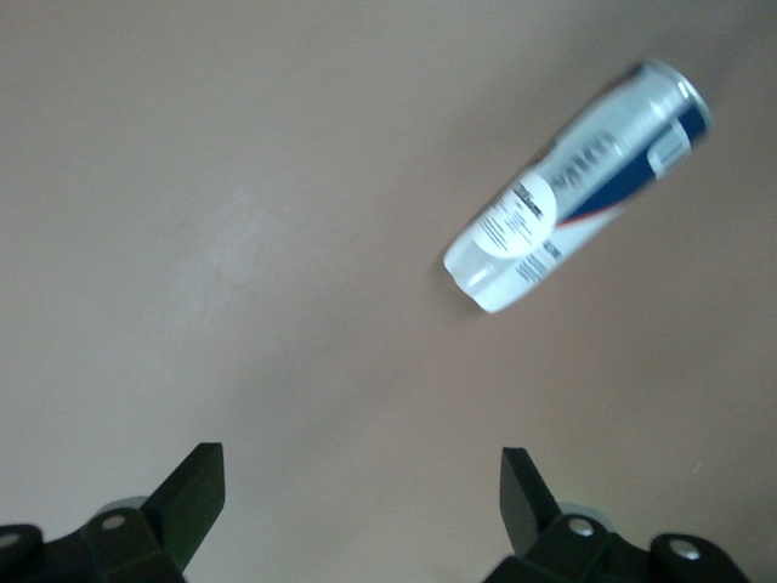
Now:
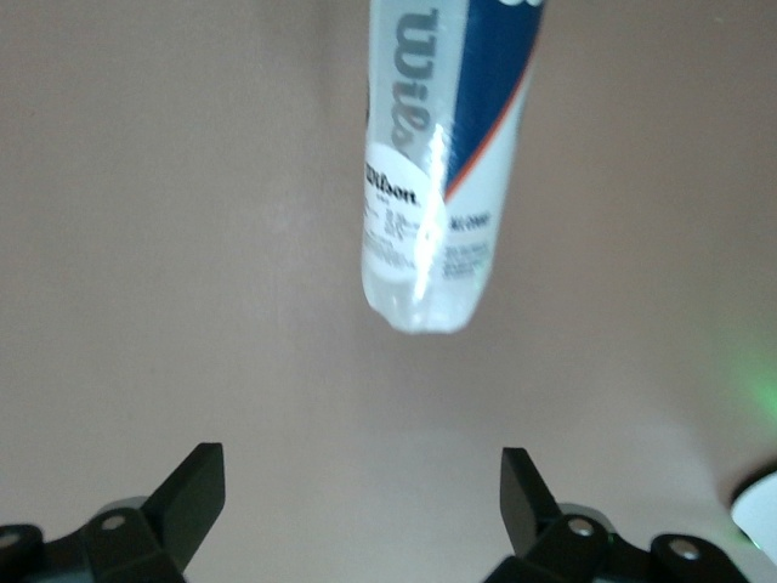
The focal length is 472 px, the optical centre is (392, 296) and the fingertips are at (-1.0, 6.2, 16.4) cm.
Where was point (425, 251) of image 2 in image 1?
[521, 248]
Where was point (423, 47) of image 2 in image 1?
[602, 149]
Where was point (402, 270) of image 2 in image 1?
[499, 248]
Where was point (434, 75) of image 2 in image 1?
[597, 165]
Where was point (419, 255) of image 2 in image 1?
[515, 248]
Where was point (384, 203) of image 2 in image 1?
[517, 207]
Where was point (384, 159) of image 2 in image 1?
[536, 186]
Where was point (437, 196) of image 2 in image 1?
[552, 223]
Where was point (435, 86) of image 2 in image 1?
[594, 170]
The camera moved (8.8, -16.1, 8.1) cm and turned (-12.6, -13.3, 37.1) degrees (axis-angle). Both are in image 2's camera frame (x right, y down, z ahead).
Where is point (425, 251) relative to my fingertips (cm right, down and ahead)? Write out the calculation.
In image 1: (521, 248)
Lens distortion: small
With the camera's turn undone = (521, 248) rotated by (12.6, 13.3, -37.1) degrees = (553, 18)
Parallax in y = 18 − 251 = -233 px
Pixels from centre = 18 − 296 = -278 px
Depth = (focal length × move down − pixels from centre × move ahead) ÷ parallax = (472 × (-16.1) − (-278) × 8.1) ÷ (-233) = (-7599.2 − (-2251.8)) ÷ (-233) = -5347.4 ÷ (-233) = 23.0 cm
Right of the camera = (x − centre x) × depth ÷ focal length = (425 − 392) × 23.0 ÷ 472 = 1.6 cm
Down from the camera = (y − centre y) × depth ÷ focal length = (251 − 296) × 23.0 ÷ 472 = -2.2 cm
From the fingertips = (right, down, depth) − fingertips = (1.6, -2.2, 23.0) − (-1.0, 6.2, 16.4) = (2.6, -8.4, 6.6) cm
If I closed now, would that point be between the fingertips? no
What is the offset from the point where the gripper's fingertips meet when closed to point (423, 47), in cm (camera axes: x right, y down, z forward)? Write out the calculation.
In image 1: (602, 149)
Lens distortion: small
With the camera's turn undone = (602, 149) rotated by (12.6, 13.3, -37.1) degrees = (570, -165)
Parallax in y = -165 − 47 = -212 px
Pixels from centre = -165 − 296 = -461 px
Depth = (focal length × move down − pixels from centre × move ahead) ÷ parallax = (472 × (-16.1) − (-461) × 8.1) ÷ (-212) = (-7599.2 − (-3734.1)) ÷ (-212) = -3865.1 ÷ (-212) = 18.2 cm
Right of the camera = (x − centre x) × depth ÷ focal length = (423 − 392) × 18.2 ÷ 472 = 1.2 cm
Down from the camera = (y − centre y) × depth ÷ focal length = (47 − 296) × 18.2 ÷ 472 = -9.6 cm
From the fingertips = (right, down, depth) − fingertips = (1.2, -9.6, 18.2) − (-1.0, 6.2, 16.4) = (2.2, -15.8, 1.8) cm
If I closed now, would that point be between the fingertips? no
